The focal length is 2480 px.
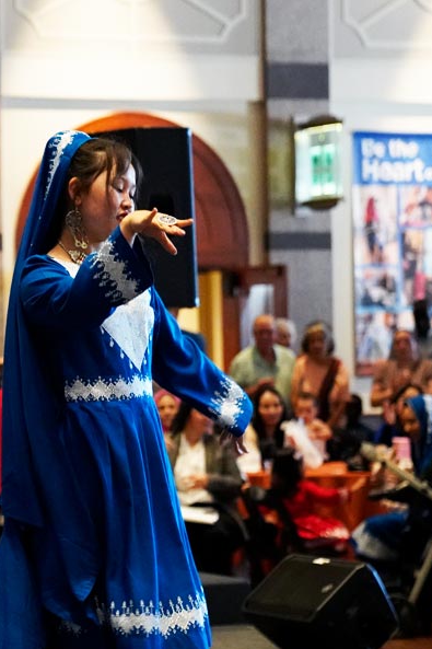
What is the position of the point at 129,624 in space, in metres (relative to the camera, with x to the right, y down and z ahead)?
(-0.19, 0.67, 5.51)

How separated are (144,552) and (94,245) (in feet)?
2.42

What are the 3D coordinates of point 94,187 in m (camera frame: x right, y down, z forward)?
(-0.28, -0.31, 5.69)

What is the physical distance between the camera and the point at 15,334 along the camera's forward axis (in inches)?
225

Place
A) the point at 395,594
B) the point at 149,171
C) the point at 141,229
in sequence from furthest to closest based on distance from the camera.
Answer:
1. the point at 395,594
2. the point at 149,171
3. the point at 141,229

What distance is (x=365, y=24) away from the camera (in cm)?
1931

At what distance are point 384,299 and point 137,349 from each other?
13.6m

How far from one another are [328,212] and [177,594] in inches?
526

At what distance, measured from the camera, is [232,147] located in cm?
1882

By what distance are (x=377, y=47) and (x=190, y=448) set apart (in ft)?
24.5

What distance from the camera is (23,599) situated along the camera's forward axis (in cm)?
557

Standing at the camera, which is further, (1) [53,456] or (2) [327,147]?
(2) [327,147]

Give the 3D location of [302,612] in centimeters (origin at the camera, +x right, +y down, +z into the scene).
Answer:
(32, 106, 911)

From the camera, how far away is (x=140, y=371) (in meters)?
5.75

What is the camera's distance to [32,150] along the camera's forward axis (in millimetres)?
18041

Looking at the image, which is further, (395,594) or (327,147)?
(327,147)

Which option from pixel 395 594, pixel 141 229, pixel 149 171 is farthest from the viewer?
pixel 395 594

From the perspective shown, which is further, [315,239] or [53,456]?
[315,239]

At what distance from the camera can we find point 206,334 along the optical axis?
18854 mm

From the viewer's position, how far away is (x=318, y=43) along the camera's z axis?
1897 cm

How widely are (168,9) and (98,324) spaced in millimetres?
13213

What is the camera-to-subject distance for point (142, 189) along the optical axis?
10.0 meters

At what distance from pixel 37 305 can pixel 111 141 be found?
1.57 feet
